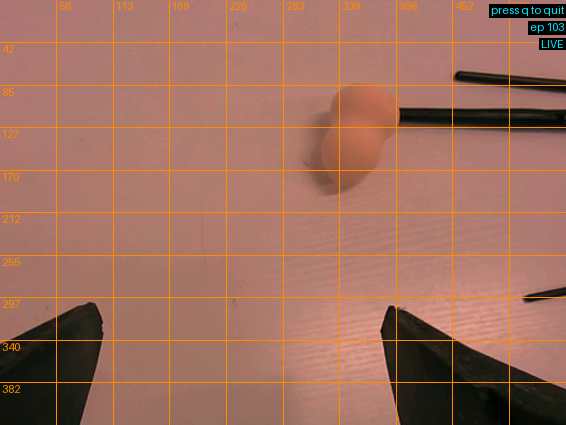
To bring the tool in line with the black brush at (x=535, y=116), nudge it right.
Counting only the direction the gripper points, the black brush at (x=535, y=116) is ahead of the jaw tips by 18 centimeters.
